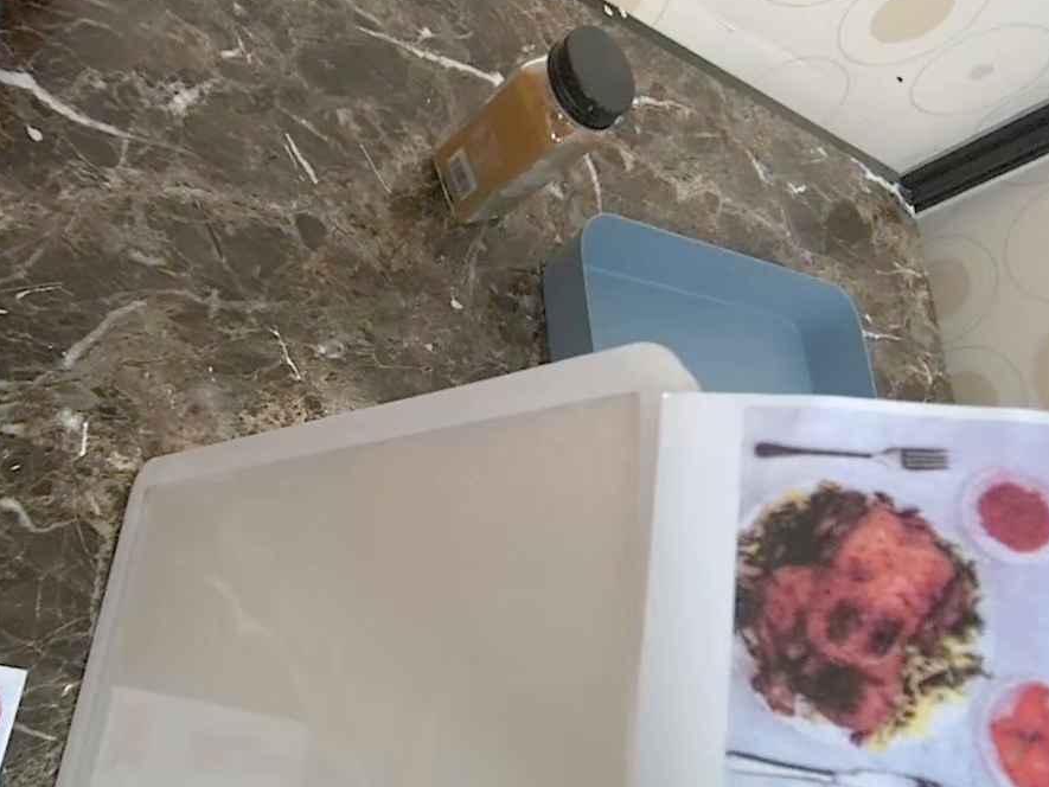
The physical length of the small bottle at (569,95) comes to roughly 0.108 m.
